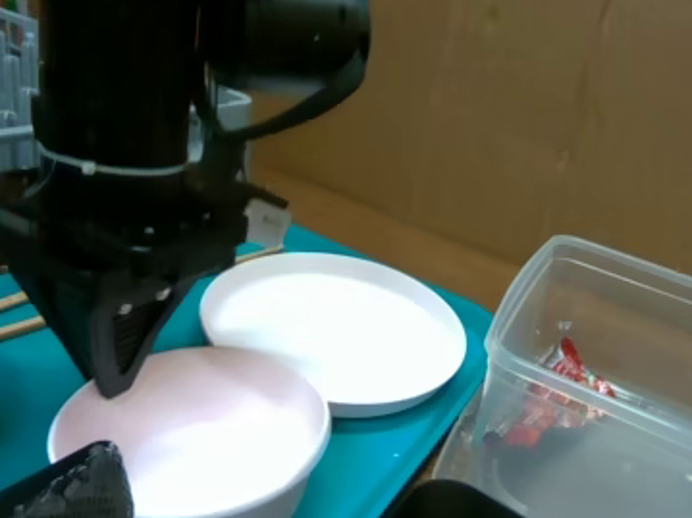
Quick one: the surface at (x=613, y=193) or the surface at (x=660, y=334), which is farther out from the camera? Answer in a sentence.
The surface at (x=613, y=193) is the farther one.
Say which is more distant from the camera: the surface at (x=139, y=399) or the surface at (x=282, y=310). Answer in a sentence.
My answer is the surface at (x=282, y=310).
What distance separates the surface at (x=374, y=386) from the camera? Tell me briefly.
Somewhere near 40.7cm.
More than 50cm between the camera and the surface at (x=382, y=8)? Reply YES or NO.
YES
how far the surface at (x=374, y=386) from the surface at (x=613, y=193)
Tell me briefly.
Looks like 31.5cm.
